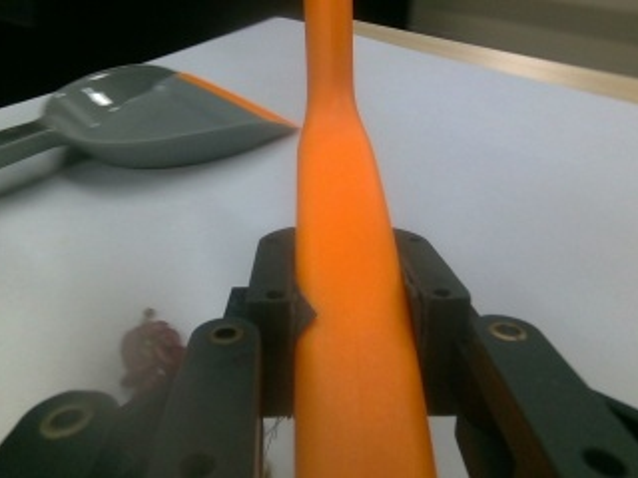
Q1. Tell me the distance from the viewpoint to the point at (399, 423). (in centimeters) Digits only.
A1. 6.6

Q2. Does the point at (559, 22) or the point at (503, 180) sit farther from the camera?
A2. point at (559, 22)

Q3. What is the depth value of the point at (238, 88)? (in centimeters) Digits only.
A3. 39.5

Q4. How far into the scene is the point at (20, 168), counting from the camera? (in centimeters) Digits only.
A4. 31.3

